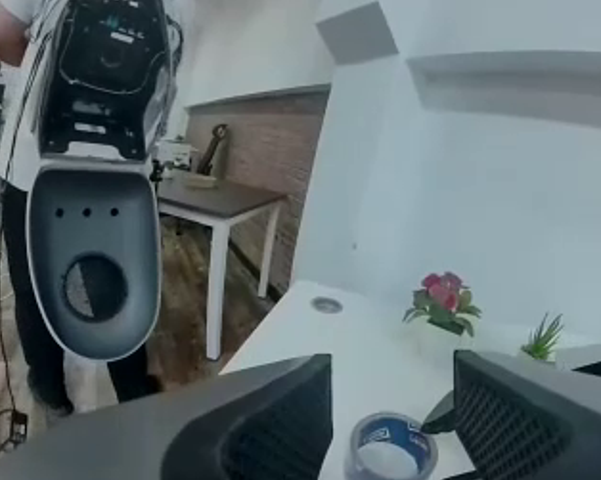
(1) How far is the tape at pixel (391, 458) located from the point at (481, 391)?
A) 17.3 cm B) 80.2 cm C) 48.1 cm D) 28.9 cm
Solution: D)
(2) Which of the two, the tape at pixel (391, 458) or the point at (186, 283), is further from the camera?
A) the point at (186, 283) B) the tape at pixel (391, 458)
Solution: A)
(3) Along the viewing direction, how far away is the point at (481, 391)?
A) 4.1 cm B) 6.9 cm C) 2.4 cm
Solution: B)
